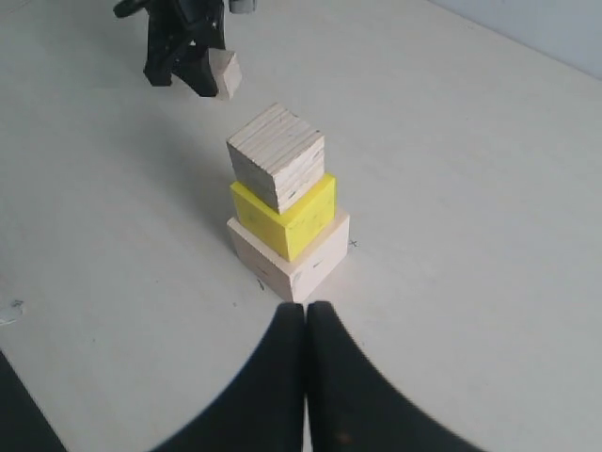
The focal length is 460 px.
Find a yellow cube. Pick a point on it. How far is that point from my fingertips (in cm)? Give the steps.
Where the fingertips would meet: at (305, 338), depth ≈ 12.0 cm
Yellow cube: at (293, 223), depth ≈ 35.4 cm
Ahead = object depth - fingertip depth = 35.4 - 12.0 = 23.4 cm
Right of the fingertips ≈ -0.6 cm
Down from the fingertips ≈ -2.2 cm
Straight-line distance = √(ahead² + right² + down²) = √(23.4² + (-0.6)² + (-2.2)²) = 23.5 cm
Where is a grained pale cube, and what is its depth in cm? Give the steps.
Pixel: (275, 155)
Edges: (247, 124), (310, 187)
Size in the image = √((310 - 247)² + (187 - 124)²) = 89 px
True size ≈ 6.7 cm
Depth = focal length × true size / size in the image = 460 × 6.7 / 89 = 34.6 cm
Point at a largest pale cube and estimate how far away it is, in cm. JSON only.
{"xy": [324, 261], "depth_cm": 44.2}
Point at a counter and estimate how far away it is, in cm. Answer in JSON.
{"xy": [451, 188], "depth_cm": 52.5}
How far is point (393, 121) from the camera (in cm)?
58.5
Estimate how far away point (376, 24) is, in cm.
68.6
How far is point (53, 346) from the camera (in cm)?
45.6
